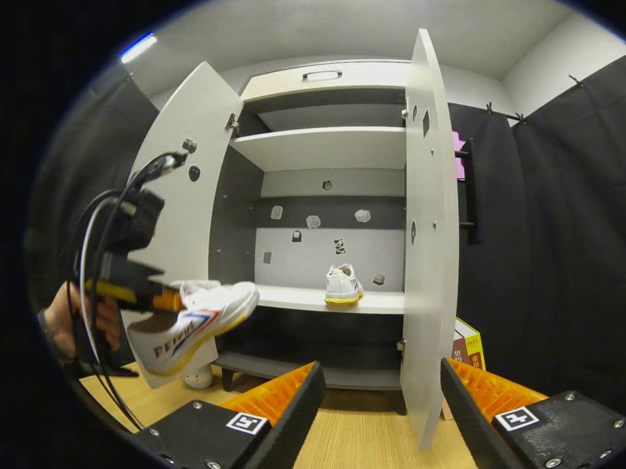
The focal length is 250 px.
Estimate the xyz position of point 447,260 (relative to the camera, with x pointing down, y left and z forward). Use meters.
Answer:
(0.027, -0.126, 0.199)

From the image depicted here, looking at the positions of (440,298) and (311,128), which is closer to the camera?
(440,298)

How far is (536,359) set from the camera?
1.659ft

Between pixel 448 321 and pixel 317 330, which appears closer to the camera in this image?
pixel 448 321

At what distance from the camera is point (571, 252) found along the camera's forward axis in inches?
18.58

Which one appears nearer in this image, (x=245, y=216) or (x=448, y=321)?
(x=448, y=321)

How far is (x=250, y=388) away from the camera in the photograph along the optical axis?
52.8 cm

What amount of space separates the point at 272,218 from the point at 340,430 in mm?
751

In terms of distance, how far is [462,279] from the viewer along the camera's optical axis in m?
0.775

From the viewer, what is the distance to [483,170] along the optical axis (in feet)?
2.673

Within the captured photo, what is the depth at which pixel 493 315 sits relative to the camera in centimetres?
69.9

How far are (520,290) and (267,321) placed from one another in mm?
997

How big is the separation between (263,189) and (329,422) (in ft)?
2.781

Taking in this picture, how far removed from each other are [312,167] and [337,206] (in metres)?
0.183

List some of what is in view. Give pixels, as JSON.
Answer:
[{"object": "wooden floor", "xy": [363, 455]}]

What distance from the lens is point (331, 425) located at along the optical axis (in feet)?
1.251

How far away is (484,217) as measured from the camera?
30.80 inches

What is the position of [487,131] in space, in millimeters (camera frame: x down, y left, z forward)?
(-603, -795, 836)
